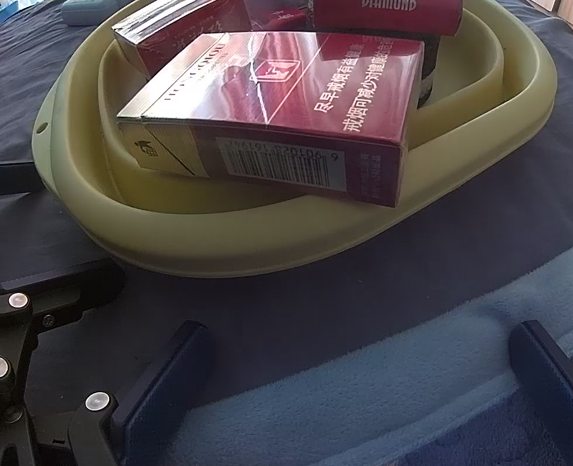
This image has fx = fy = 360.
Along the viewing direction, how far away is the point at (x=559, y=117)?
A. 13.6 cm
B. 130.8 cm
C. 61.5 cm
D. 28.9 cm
A

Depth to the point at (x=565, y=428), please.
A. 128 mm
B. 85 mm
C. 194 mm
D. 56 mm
D

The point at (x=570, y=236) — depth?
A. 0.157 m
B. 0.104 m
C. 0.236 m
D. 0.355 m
B

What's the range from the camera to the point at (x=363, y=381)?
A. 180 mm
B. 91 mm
B

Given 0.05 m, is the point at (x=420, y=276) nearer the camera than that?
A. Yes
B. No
B

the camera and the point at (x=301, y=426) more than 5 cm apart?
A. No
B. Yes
B

